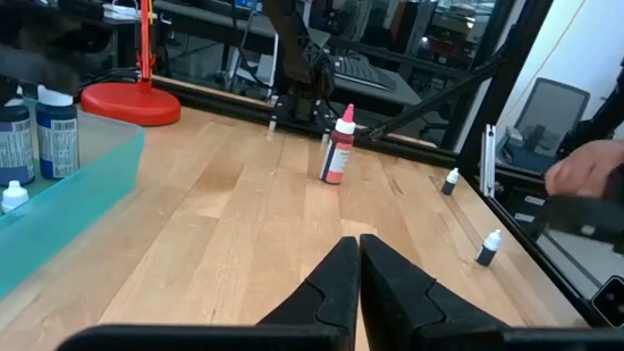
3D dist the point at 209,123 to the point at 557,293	59.2cm
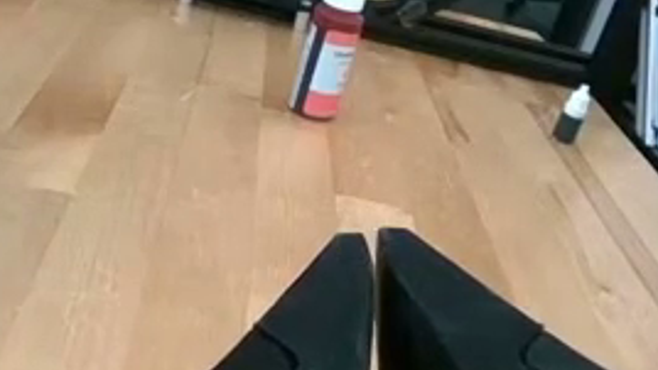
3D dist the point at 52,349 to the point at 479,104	45.8cm
